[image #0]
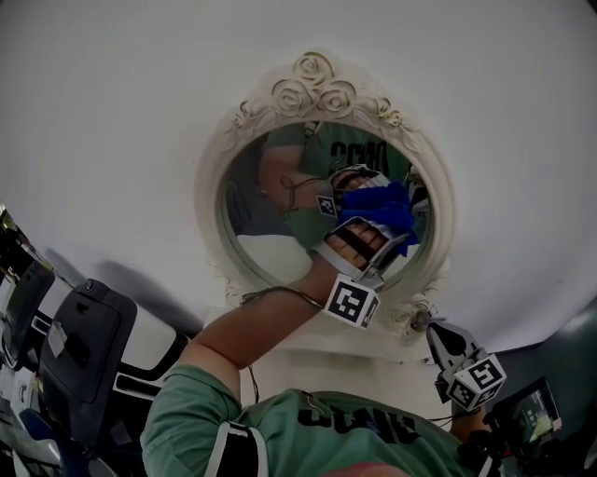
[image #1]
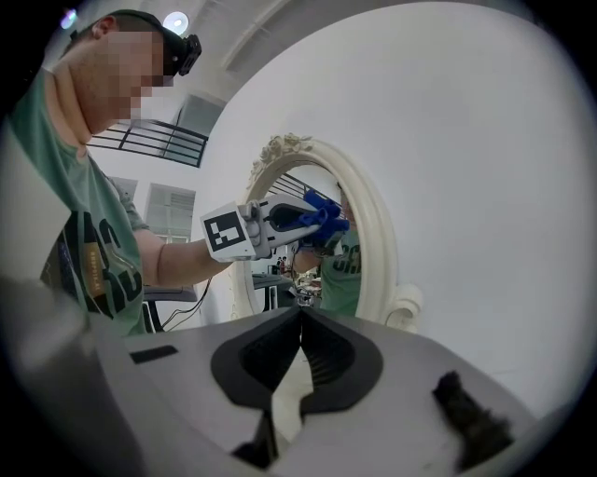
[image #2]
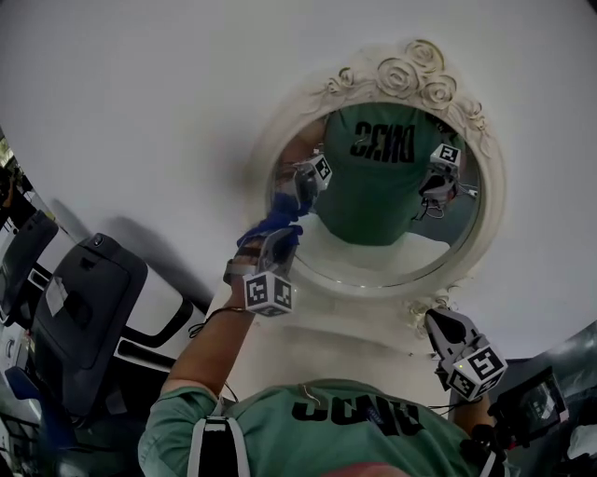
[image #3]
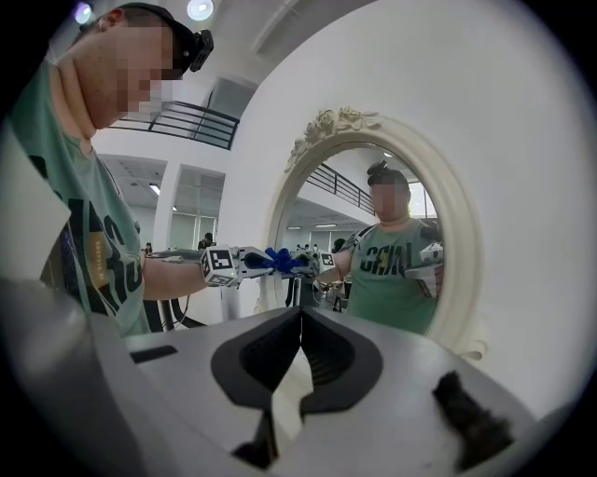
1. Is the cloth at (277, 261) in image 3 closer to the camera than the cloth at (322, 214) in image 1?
No
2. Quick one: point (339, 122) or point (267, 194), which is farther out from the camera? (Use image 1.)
Point (267, 194)
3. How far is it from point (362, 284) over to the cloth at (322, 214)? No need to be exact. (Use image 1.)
Around 0.14 metres
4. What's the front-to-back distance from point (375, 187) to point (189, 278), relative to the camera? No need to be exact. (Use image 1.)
Around 0.05 metres
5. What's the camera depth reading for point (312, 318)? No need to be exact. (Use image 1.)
Around 0.09 metres
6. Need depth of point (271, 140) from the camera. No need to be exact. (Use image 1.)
Around 0.37 metres
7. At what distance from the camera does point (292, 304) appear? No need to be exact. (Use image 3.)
Around 1.04 metres
